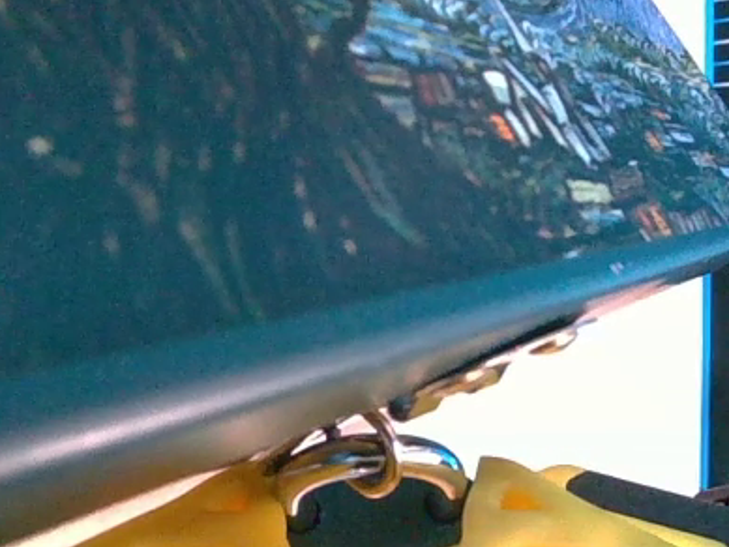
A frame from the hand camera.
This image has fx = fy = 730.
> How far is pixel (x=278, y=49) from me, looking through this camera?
Estimated at 6.5 centimetres.
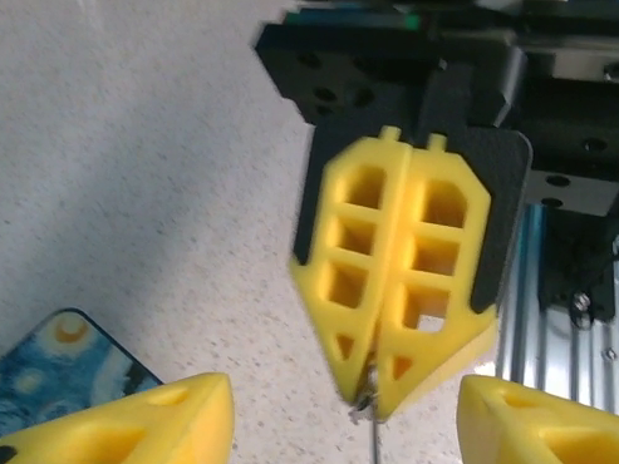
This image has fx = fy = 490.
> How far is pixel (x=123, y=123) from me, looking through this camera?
Estimated at 51.7 centimetres.
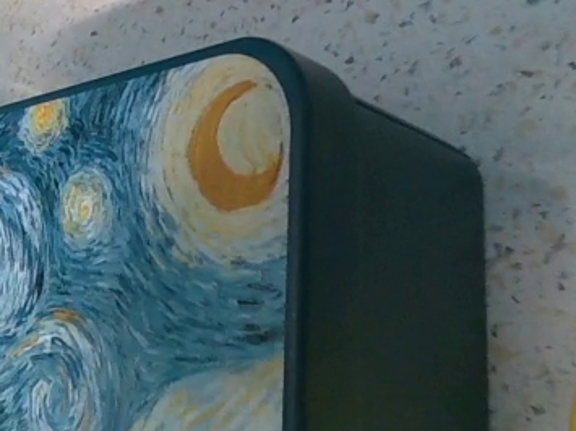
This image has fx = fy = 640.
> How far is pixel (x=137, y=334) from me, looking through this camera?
Estimated at 10.4 centimetres.
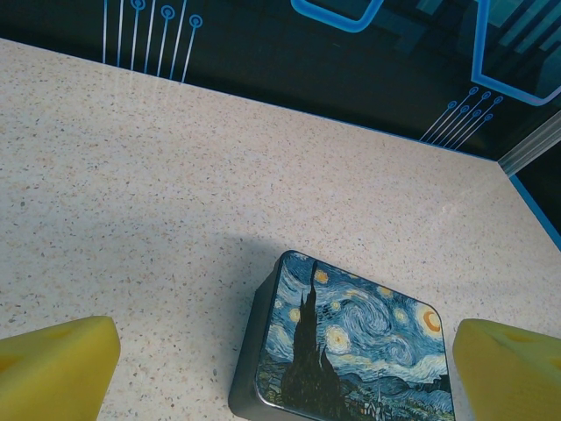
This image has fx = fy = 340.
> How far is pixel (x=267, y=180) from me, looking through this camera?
Estimated at 46.1 centimetres.
